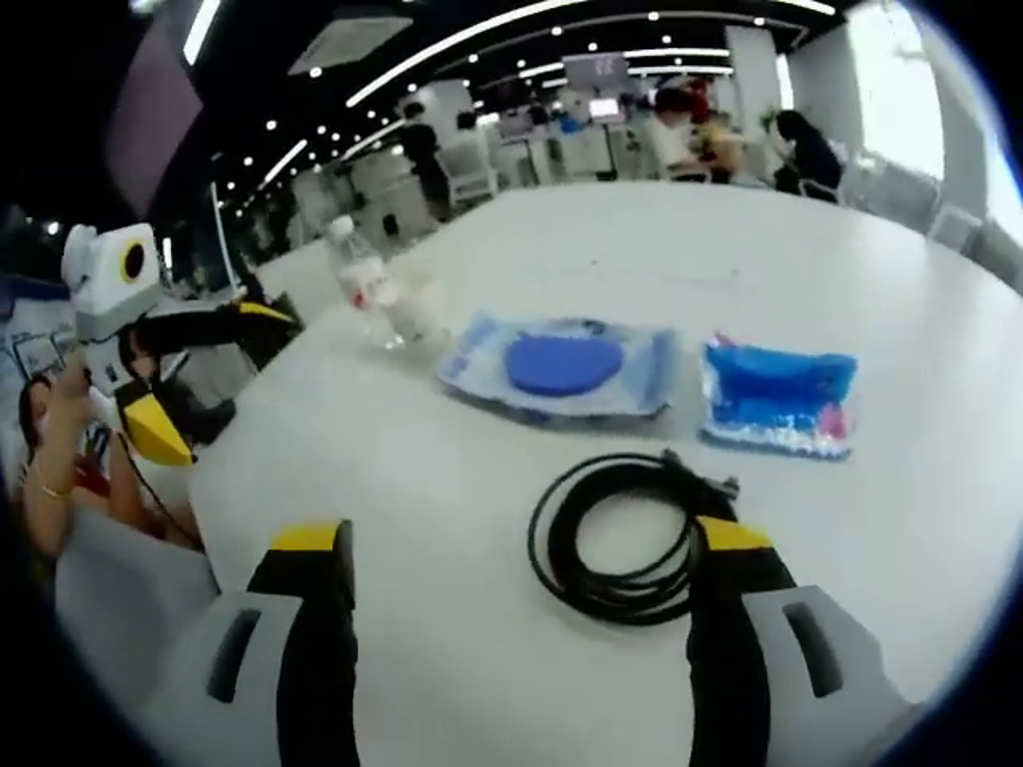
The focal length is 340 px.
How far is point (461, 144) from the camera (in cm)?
229.5
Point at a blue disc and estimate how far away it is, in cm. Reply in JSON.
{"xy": [558, 366], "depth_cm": 29.1}
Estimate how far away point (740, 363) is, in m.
0.209
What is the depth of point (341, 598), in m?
0.070
